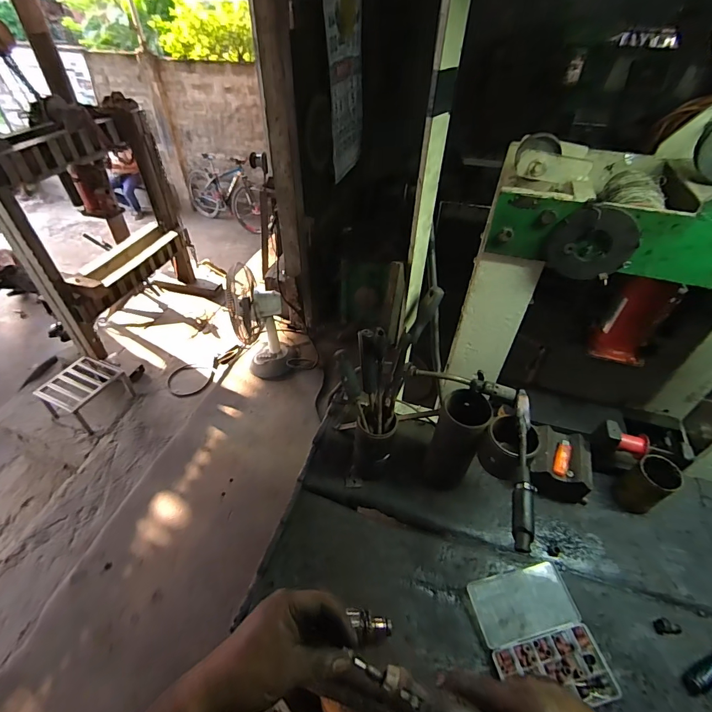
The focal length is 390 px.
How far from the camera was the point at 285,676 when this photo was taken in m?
0.345

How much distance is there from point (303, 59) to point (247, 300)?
3.576ft

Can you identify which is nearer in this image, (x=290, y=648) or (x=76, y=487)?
(x=290, y=648)

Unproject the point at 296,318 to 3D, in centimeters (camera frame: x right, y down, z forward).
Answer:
(-40.3, -25.7, 262.0)

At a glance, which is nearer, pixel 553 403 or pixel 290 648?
pixel 290 648

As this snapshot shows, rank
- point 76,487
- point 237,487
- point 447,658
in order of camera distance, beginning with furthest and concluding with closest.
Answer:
point 76,487 → point 237,487 → point 447,658

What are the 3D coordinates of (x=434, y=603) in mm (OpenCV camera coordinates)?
(141, 445, 693)

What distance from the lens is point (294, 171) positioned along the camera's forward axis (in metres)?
1.871

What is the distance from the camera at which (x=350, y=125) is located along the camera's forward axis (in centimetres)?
231.6

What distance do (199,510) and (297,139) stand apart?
170.2 centimetres

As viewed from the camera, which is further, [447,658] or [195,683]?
[447,658]

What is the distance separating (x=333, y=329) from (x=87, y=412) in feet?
4.930

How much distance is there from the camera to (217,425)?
199.3cm

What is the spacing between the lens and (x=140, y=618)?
135.2 centimetres

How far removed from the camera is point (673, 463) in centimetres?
76.6

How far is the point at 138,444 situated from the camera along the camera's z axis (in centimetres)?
218.1

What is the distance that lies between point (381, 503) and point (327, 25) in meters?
2.092

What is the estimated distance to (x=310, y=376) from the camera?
232.7cm

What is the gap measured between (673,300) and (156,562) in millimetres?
1904

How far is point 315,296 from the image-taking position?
237.3cm

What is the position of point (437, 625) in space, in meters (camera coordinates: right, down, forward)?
(0.142, 0.468, 0.670)

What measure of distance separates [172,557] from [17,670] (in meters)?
0.504

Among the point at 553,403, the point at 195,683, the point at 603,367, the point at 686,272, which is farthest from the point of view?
the point at 603,367
